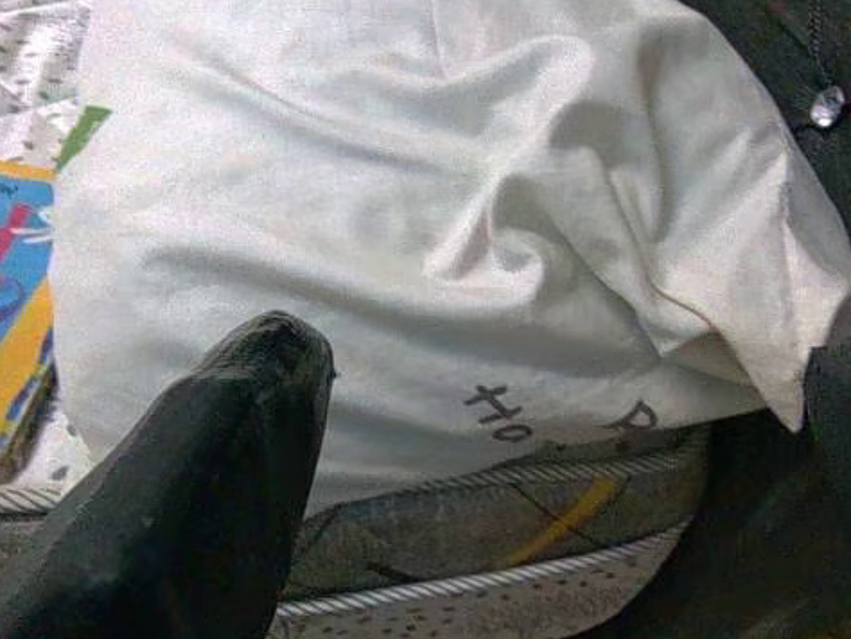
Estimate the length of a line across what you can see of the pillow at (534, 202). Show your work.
True size ≈ 32.6 cm
Opposite edges: (56, 202), (832, 202)
Apparent size = 832 - 56 = 776 px
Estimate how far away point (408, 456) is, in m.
0.30
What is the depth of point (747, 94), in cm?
32.8
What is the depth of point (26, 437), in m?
0.32
